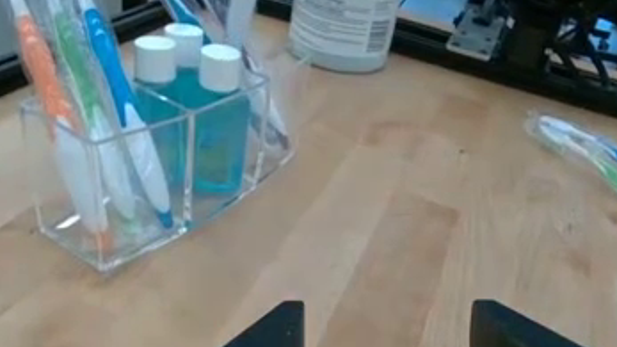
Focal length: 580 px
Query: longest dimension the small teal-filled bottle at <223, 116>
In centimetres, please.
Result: 8.8 cm
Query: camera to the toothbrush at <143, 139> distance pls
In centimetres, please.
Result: 28.9 cm
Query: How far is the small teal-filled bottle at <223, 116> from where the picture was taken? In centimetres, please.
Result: 32.4 cm
